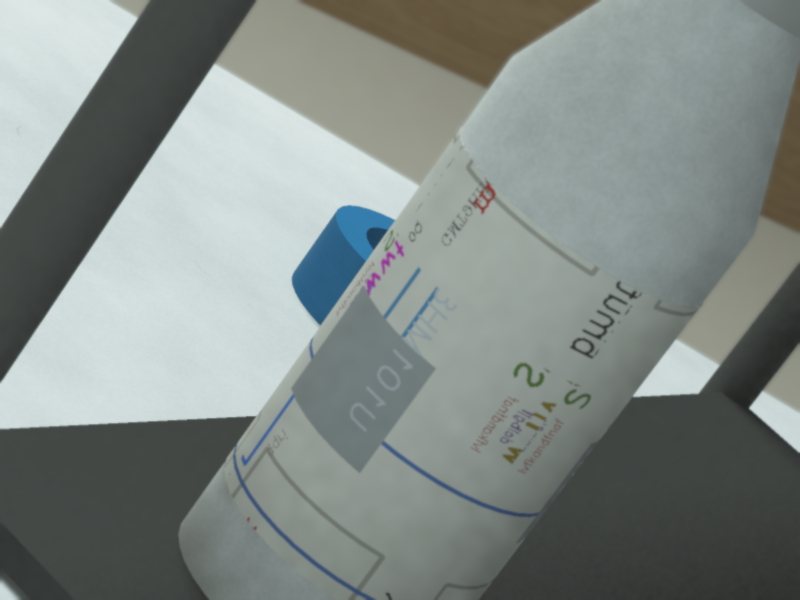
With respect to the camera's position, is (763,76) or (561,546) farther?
(561,546)

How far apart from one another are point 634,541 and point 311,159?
0.17 m

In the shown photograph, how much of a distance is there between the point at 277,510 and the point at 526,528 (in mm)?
43

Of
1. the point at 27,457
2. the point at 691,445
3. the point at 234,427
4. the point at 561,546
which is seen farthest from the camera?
the point at 691,445

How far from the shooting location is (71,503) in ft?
1.52

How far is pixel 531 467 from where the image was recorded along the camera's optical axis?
45.1 centimetres

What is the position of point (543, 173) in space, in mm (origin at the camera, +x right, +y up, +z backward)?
(23, 20, -434)

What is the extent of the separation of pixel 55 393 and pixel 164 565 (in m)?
0.06

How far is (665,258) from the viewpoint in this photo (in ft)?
1.43

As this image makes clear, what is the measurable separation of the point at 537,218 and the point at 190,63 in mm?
60

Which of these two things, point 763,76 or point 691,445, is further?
point 691,445

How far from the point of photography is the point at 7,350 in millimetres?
440

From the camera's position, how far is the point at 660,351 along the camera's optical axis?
1.487 feet

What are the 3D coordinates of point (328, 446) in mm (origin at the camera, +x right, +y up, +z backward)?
(-12, -24, -453)

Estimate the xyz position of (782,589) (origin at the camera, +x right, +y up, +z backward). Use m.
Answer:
(0.091, -0.069, -0.650)

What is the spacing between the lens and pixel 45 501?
458 millimetres

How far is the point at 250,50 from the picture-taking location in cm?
347.4

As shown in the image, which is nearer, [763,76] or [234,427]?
[763,76]

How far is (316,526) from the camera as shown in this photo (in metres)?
0.45

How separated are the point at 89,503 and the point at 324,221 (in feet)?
0.79

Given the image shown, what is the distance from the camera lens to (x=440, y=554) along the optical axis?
45.5cm

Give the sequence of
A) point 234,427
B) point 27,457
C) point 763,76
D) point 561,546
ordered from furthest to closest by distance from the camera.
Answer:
point 561,546, point 234,427, point 27,457, point 763,76

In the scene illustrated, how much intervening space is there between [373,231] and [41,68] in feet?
0.30
